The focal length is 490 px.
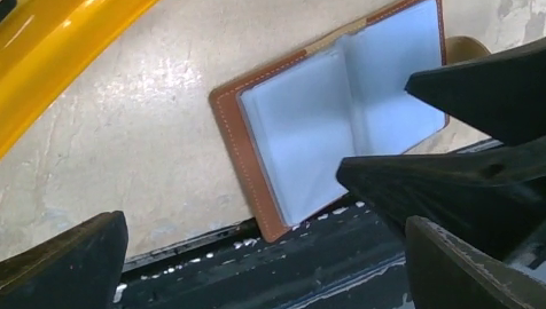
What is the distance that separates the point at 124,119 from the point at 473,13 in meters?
0.238

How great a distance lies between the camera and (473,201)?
186mm

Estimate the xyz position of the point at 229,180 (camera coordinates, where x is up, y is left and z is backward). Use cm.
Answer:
(-1.4, 2.3, -27.4)

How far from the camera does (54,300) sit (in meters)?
0.103

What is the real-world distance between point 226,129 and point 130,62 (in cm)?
6.0

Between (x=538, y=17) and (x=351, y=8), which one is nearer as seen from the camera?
(x=351, y=8)

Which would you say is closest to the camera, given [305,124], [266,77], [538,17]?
[266,77]

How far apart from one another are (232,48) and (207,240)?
0.361 ft

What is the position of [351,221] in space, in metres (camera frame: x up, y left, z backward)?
(-0.046, -0.054, -0.336)

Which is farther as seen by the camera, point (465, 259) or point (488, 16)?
point (488, 16)

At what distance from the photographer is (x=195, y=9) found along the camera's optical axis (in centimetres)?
22.7

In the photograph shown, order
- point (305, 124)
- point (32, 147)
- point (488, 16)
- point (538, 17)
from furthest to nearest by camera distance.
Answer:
1. point (538, 17)
2. point (488, 16)
3. point (305, 124)
4. point (32, 147)

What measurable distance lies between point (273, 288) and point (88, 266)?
21.4cm

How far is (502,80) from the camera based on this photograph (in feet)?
0.826

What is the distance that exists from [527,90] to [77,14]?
0.213 m

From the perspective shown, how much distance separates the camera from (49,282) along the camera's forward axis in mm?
101

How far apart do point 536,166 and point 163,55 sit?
16.1 centimetres

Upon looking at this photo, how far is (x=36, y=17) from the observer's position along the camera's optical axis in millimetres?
169

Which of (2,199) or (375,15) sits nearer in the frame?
(2,199)

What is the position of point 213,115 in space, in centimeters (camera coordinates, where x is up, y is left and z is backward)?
(2.0, 3.0, -25.3)

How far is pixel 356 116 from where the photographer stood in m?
0.294

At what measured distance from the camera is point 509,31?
35.3 cm

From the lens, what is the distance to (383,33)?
28.1 centimetres
